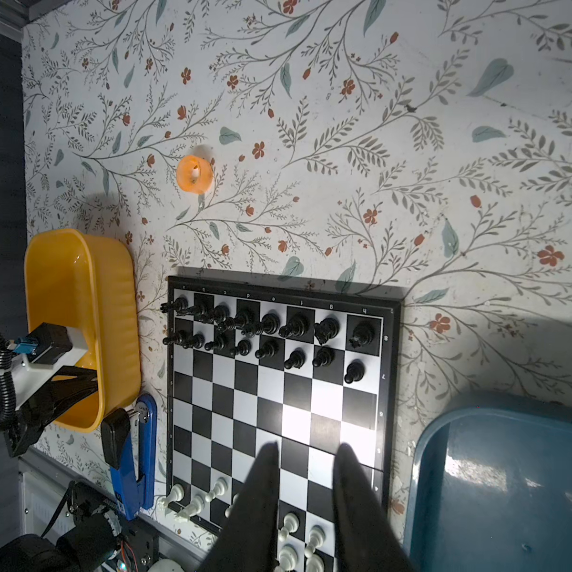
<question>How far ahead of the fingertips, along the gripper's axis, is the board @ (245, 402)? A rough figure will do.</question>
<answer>19cm</answer>
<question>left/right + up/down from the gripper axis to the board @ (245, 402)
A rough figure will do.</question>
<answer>Left by 6cm, then down by 18cm</answer>
